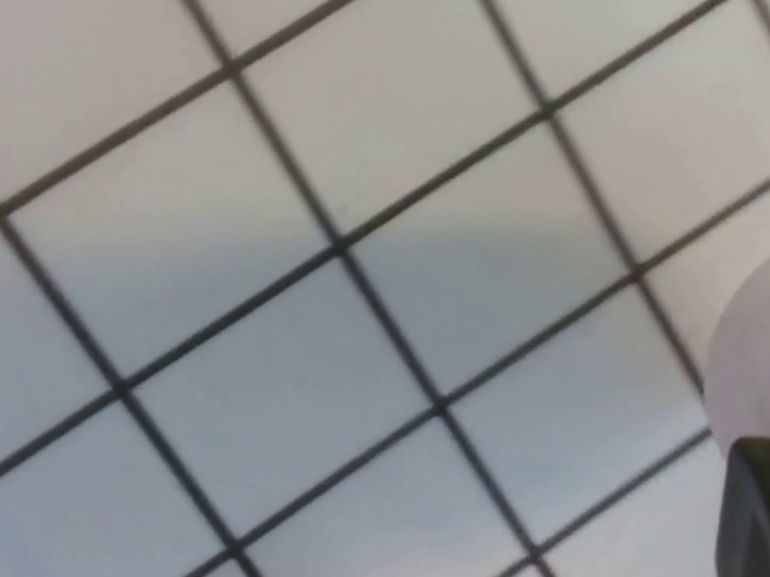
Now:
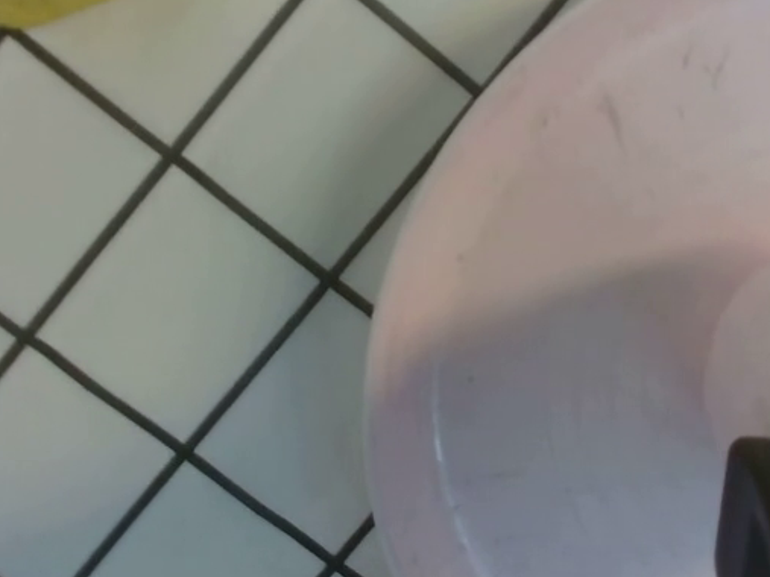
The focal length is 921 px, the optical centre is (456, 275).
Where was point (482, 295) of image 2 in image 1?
out of view
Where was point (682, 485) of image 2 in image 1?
out of view
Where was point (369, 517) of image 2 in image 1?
out of view
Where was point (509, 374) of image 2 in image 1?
out of view
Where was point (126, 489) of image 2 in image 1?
[639, 453]
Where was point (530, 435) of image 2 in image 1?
out of view
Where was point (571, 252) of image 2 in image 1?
out of view
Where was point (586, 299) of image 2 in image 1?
out of view
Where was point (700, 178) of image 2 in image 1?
out of view
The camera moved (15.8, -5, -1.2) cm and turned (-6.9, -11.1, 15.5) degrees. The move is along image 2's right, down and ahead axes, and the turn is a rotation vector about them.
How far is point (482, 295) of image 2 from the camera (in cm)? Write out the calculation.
Match in image 1: out of view, so can't triangulate
Depth ≈ 19.4 cm
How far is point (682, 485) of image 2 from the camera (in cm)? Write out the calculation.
Match in image 1: out of view, so can't triangulate
Depth ≈ 20.2 cm
